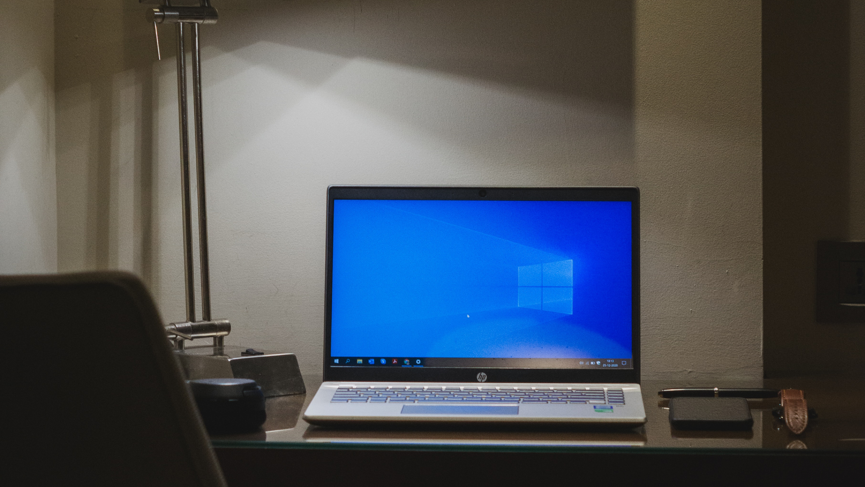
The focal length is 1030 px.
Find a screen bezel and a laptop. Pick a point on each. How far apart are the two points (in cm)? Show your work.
Screen bezel: pixel (490, 372), depth ≈ 107.8 cm
Laptop: pixel (480, 306), depth ≈ 109.3 cm
Offset in the image plane ≈ 6.9 cm
Depth offset = 109.3 - 107.8 = 1.5 cm
Distance = √(offset in the image plane² + depth offset²) = √(6.9² + 1.5²) = 7.1 cm
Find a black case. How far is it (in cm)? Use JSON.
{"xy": [710, 413], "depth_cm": 96.2}
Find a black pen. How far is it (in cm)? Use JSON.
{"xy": [718, 392], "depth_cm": 105.9}
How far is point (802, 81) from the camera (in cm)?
128.6
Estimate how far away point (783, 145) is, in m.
1.288
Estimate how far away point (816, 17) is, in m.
1.286
